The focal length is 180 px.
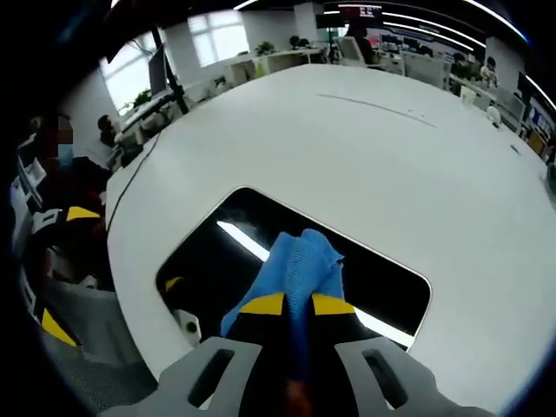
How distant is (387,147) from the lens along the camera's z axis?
0.229 m

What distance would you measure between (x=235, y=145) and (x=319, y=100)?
0.239 m

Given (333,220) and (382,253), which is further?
(333,220)

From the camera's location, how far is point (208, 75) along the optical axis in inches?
128.09

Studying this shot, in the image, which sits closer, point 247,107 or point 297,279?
point 297,279

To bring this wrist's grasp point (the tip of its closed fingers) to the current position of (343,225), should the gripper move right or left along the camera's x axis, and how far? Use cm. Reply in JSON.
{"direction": "right", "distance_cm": 4.0}

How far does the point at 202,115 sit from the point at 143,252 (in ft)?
1.495

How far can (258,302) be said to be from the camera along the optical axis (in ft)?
0.293

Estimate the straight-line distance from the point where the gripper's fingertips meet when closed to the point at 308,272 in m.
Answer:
0.025

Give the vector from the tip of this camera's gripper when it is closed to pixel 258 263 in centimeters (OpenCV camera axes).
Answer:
(-3.7, -1.1, 2.5)

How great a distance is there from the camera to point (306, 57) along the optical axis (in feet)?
9.806

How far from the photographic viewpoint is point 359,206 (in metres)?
0.175

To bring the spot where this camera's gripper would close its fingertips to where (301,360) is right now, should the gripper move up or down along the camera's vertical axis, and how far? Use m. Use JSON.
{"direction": "down", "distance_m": 0.030}

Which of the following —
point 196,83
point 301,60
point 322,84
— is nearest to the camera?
point 322,84

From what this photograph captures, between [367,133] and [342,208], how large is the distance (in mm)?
165

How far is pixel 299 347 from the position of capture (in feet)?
0.281

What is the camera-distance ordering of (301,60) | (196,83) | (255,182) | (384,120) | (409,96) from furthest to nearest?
(196,83) > (301,60) > (409,96) > (384,120) > (255,182)

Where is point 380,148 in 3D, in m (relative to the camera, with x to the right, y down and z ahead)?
(0.133, -0.093, 0.230)

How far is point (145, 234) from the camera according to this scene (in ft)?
0.662

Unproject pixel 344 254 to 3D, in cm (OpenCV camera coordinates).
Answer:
(4.6, 3.5, 14.4)

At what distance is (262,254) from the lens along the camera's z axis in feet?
0.516

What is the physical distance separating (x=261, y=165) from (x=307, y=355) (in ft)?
0.726

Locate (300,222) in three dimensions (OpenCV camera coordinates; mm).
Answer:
(11, 10, 170)

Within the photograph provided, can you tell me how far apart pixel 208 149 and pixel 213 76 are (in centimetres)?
478.3

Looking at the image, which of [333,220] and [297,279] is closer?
[297,279]

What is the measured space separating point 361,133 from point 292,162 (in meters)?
0.130

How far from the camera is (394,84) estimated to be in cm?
47.0
